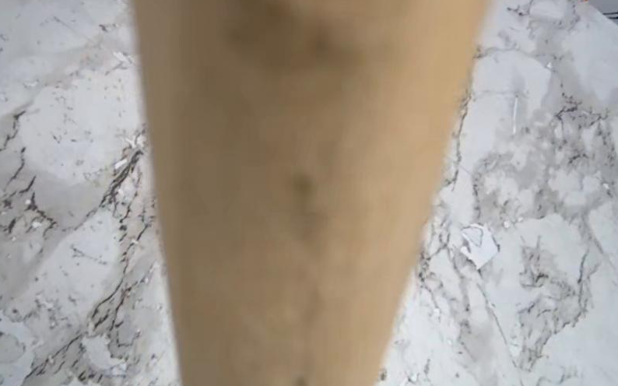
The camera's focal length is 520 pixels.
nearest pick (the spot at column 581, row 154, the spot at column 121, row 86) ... the spot at column 121, row 86
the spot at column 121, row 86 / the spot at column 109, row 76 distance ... 0.7 cm
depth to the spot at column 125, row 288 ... 19.2 cm
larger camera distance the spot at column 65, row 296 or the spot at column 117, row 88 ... the spot at column 117, row 88
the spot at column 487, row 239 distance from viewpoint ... 28.6 cm
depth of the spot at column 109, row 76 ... 22.9 cm
